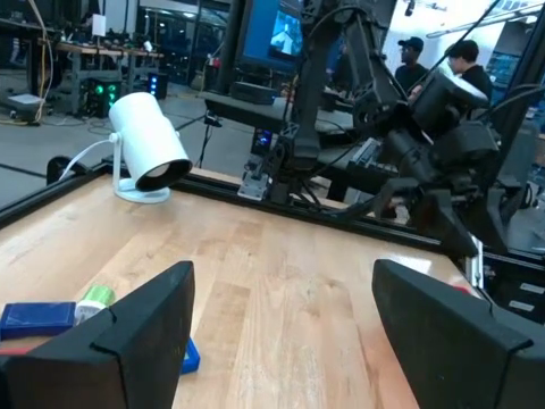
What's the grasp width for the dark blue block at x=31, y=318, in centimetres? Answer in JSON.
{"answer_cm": 3}

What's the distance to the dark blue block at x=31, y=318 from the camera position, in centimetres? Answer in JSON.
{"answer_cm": 34}

